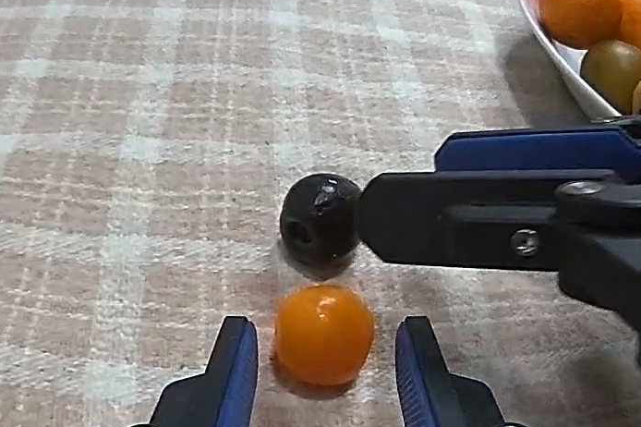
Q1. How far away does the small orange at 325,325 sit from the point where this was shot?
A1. 12.3cm.

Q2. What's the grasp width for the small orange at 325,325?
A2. 2.3cm.

